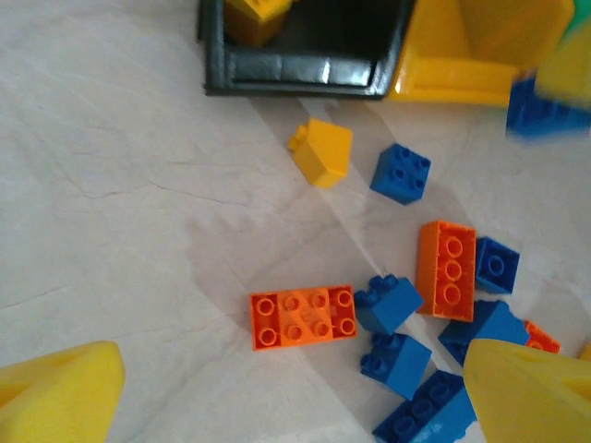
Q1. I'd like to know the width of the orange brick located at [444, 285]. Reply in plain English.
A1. Edge to edge, the orange brick located at [444, 285] spans 3.7 centimetres.

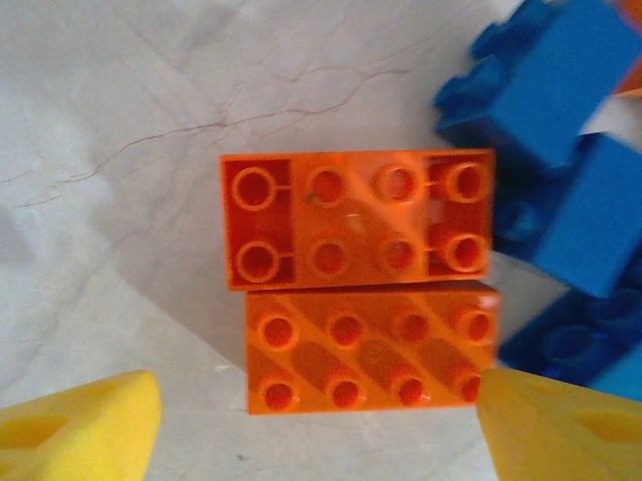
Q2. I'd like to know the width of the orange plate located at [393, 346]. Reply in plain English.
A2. Edge to edge, the orange plate located at [393, 346] spans 3.1 centimetres.

